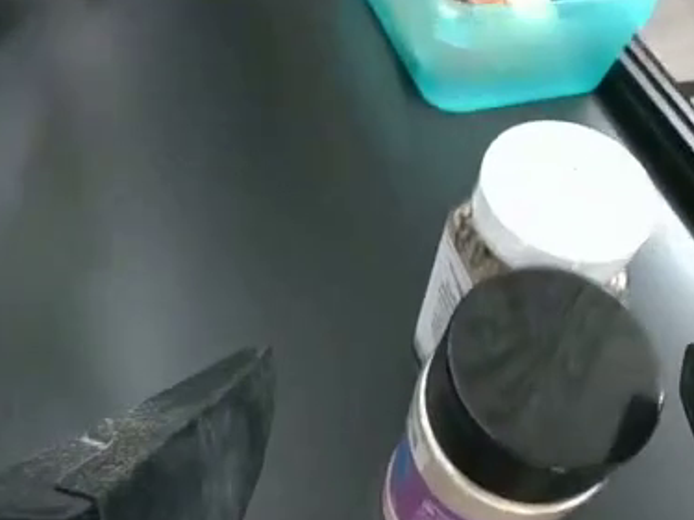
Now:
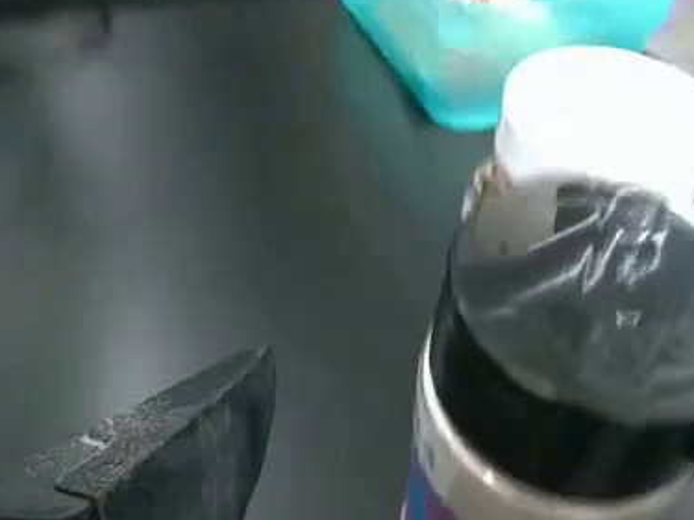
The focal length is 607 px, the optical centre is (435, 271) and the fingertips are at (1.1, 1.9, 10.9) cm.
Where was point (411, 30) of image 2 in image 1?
[412, 11]
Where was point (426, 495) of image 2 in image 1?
[409, 462]
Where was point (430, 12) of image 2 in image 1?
[431, 4]
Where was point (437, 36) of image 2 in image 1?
[437, 29]
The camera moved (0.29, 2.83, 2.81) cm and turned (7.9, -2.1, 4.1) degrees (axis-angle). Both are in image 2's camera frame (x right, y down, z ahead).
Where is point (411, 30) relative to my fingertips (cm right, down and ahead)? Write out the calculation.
Match in image 1: (412, 11)
Lens distortion: small
Without the rotation = (412, 11) rotated by (-7.9, 2.1, -4.1) degrees = (420, 107)
Parallax in y = 107 - 30 = 77 px
Pixels from centre = 107 - 271 = -164 px
Depth = (focal length * move down - pixels from centre * move ahead) / parallax = (607 * 2.83 - (-164) * 2.81) / 77 = (1717.81 - (-460.84)) / 77 = 2178.65 / 77 = 28.3 cm
Right of the camera = (x - centre x) * depth / focal length = (411 - 435) * 28.3 / 607 = -1.1 cm
Down from the camera = (y - centre y) * depth / focal length = (30 - 271) * 28.3 / 607 = -11.2 cm
From the fingertips = (right, down, depth) - fingertips = (-1.1, -11.2, 28.3) - (1.1, 1.9, 10.9) = (-2.2, -13.1, 17.4) cm
Between the fingers? no
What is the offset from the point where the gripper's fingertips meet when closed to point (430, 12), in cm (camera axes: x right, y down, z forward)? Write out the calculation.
Match in image 1: (431, 4)
Lens distortion: small
Without the rotation = (431, 4) rotated by (-7.9, 2.1, -4.1) degrees = (438, 99)
Parallax in y = 99 - 12 = 87 px
Pixels from centre = 99 - 271 = -172 px
Depth = (focal length * move down - pixels from centre * move ahead) / parallax = (607 * 2.83 - (-172) * 2.81) / 87 = (1717.81 - (-483.32)) / 87 = 2201.13 / 87 = 25.3 cm
Right of the camera = (x - centre x) * depth / focal length = (430 - 435) * 25.3 / 607 = -0.2 cm
Down from the camera = (y - centre y) * depth / focal length = (12 - 271) * 25.3 / 607 = -10.8 cm
From the fingertips = (right, down, depth) - fingertips = (-0.2, -10.8, 25.3) - (1.1, 1.9, 10.9) = (-1.3, -12.7, 14.4) cm
Between the fingers? no
